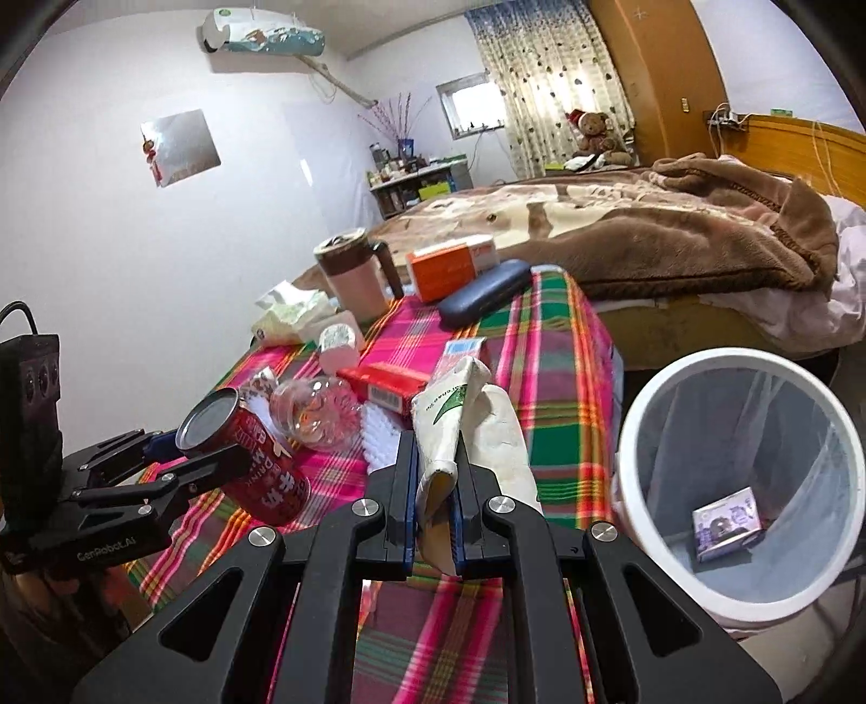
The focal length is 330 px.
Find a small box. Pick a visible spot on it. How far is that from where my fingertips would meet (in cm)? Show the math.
Where the fingertips would meet: pixel (427, 451), depth ≈ 12.9 cm
Small box: pixel (440, 269), depth ≈ 46.5 cm
Ahead = object depth − fingertip depth = 46.5 − 12.9 = 33.6 cm
Right of the fingertips ≈ 2.1 cm
Down from the fingertips ≈ -16.4 cm
Straight-line distance = √(ahead² + right² + down²) = √(33.6² + 2.1² + (-16.4)²) = 37.4 cm
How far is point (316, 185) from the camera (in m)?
1.93
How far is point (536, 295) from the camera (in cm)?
40.9
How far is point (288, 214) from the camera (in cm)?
174.3
